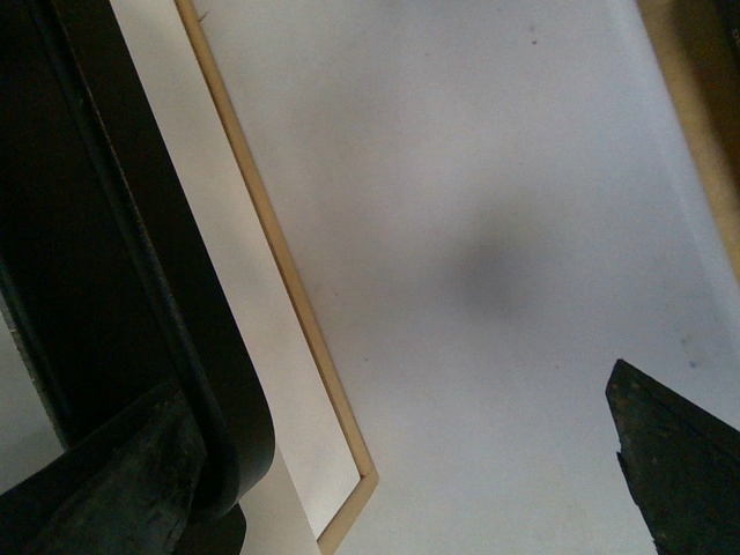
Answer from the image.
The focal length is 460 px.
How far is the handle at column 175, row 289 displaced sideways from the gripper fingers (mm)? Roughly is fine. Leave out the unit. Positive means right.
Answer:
-45
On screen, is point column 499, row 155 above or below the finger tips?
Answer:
above
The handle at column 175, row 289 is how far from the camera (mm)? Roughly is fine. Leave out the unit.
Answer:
82
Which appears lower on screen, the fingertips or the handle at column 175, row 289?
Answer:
the fingertips
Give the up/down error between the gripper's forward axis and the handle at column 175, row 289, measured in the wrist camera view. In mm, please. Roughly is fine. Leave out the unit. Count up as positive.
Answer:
+25
